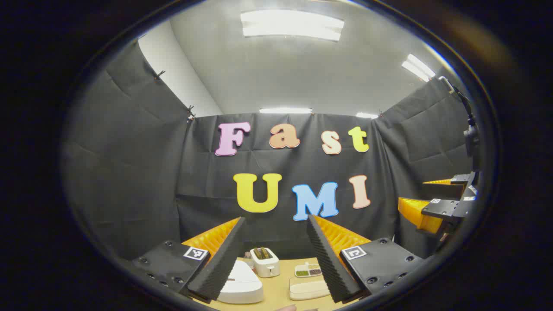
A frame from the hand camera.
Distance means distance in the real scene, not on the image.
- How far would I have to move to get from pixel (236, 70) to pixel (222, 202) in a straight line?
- approx. 2624 mm
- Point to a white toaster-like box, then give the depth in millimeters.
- (265, 261), 572 mm
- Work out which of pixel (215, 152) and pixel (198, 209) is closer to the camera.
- pixel (198, 209)
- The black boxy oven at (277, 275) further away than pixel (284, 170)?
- can't see any black boxy oven
